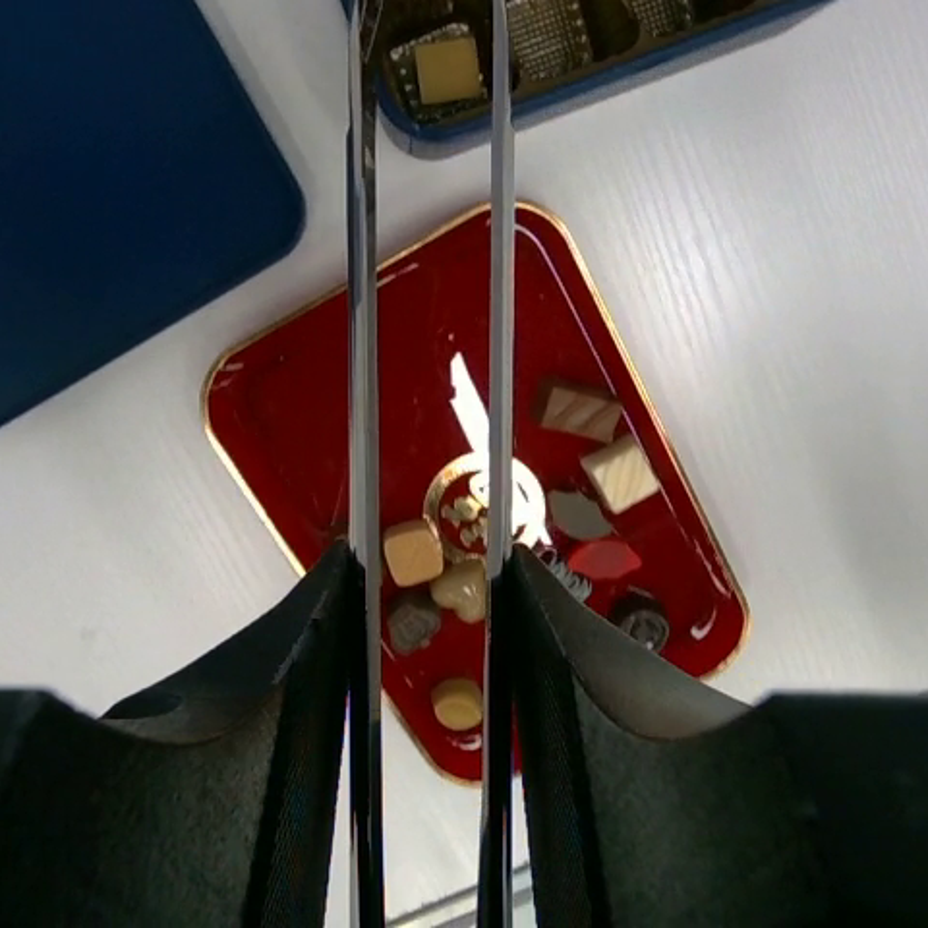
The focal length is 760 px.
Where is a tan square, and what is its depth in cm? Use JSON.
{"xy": [412, 542], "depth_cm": 33.7}
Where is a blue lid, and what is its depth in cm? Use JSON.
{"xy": [55, 173], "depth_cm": 30.1}
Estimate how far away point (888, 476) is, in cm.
35.5
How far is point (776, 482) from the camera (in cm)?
35.3
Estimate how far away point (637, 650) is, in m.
0.093
